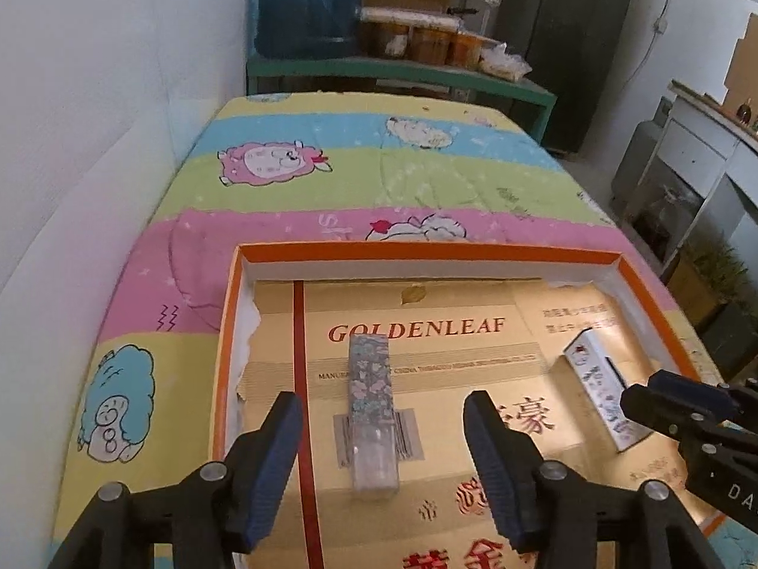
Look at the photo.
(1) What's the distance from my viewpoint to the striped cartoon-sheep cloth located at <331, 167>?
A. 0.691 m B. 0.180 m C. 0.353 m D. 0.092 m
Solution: C.
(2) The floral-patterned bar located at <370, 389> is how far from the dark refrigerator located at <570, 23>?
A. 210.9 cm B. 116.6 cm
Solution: A.
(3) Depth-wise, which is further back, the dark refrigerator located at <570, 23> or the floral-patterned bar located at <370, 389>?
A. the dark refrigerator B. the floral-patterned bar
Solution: A.
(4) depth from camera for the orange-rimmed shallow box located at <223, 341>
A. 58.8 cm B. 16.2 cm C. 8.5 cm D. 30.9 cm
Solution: B.
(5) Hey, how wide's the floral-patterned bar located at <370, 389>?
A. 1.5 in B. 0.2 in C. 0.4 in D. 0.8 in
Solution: D.
